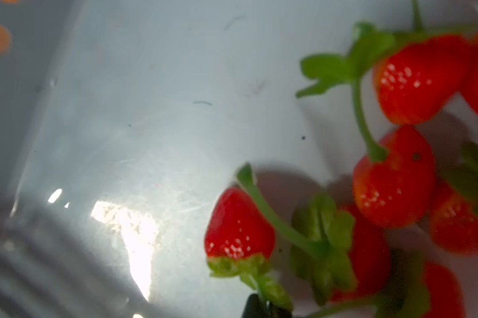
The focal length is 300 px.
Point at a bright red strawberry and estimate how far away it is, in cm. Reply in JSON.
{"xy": [419, 76], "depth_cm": 7.3}
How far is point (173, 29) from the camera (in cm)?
9.7
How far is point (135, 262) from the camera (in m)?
0.110
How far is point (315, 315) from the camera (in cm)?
9.6
